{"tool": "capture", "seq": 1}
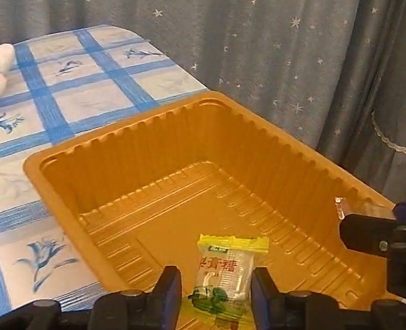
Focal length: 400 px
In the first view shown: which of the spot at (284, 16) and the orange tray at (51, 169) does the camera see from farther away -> The spot at (284, 16)
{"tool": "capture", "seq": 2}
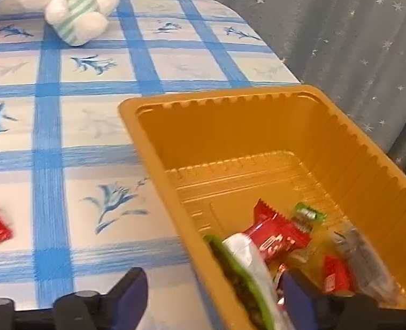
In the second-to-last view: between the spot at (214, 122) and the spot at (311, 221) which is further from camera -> The spot at (214, 122)
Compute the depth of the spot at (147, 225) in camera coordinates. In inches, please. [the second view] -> About 12.2 in
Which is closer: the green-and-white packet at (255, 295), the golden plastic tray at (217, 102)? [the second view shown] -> The green-and-white packet
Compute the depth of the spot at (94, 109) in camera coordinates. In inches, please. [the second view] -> About 15.7 in
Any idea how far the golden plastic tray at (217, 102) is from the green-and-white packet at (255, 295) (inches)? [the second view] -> About 7.1 in
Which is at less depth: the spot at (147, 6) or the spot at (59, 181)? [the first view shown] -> The spot at (59, 181)
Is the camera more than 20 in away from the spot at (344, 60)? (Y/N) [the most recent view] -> Y
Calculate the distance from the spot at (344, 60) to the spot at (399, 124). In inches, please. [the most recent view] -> About 10.5 in
